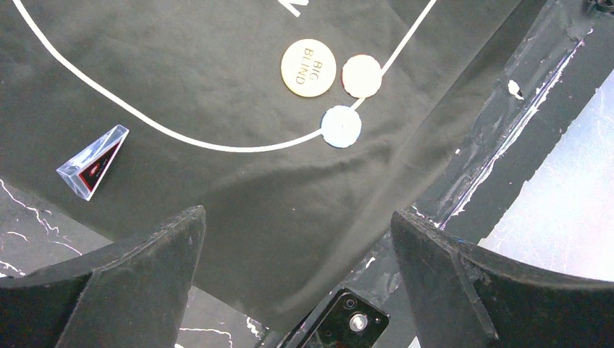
From the camera's point of view, how much farther is point (x=606, y=212) than point (x=292, y=308)?
Options: 31mm | 56mm
56mm
What depth does the camera see point (x=224, y=186) at?
Options: 639mm | 291mm | 3069mm | 1400mm
291mm
What's the z-distance of point (x=434, y=106) from the camera?
Options: 315mm | 533mm | 187mm
315mm
What depth would a depth sensor at the camera report for point (x=344, y=17)?
Options: 77mm | 148mm | 286mm | 552mm
286mm
does point (x=500, y=88) sit further than 100mm away from the lens
Options: No | Yes
Yes
Could you estimate how far point (x=300, y=160) is from the camera?
Options: 531mm | 300mm
300mm
